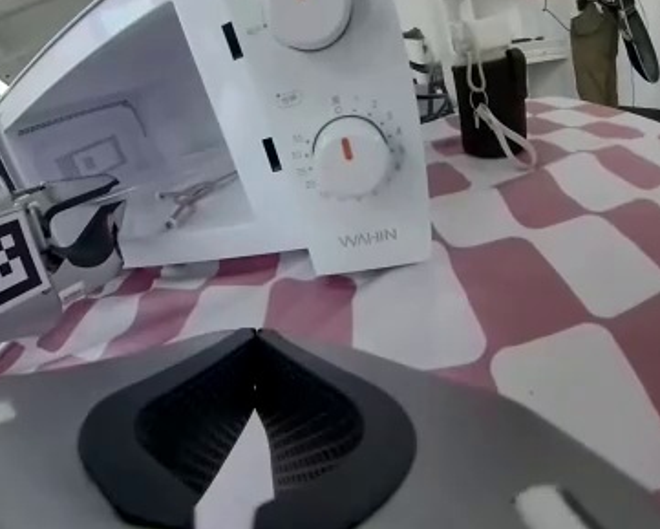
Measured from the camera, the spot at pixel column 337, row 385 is 7.9 cm away.
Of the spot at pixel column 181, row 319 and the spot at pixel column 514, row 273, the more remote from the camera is the spot at pixel column 181, row 319.
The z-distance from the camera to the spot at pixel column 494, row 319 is 15.9 cm.
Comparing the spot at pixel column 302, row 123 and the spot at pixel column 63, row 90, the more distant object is the spot at pixel column 63, row 90.
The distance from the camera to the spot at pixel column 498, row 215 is 22.4 cm.
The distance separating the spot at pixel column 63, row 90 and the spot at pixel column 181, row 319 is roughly 26.3 cm.
